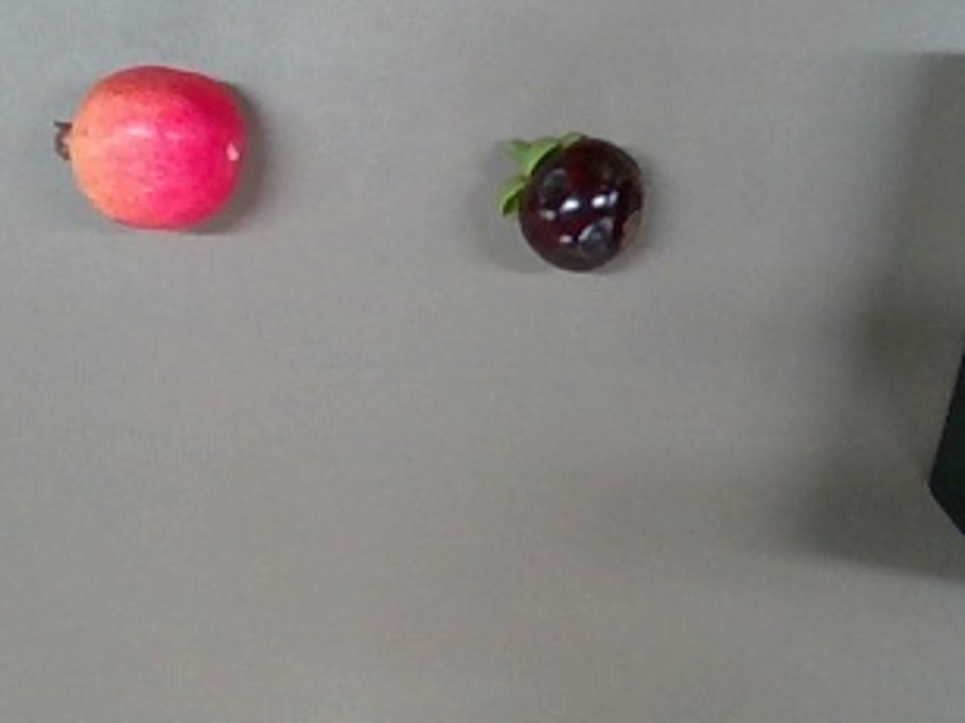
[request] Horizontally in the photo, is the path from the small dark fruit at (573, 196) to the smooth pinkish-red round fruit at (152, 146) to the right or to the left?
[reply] left
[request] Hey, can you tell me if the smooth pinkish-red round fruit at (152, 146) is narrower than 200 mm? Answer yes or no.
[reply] yes
